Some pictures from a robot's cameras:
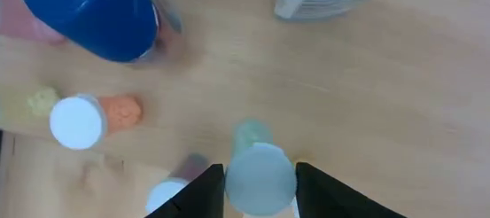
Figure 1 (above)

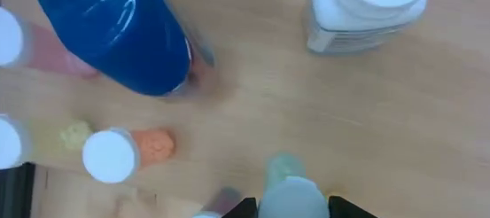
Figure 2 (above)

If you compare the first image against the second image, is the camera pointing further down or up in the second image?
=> up
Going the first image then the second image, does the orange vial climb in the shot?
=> no
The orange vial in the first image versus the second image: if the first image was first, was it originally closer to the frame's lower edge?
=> no
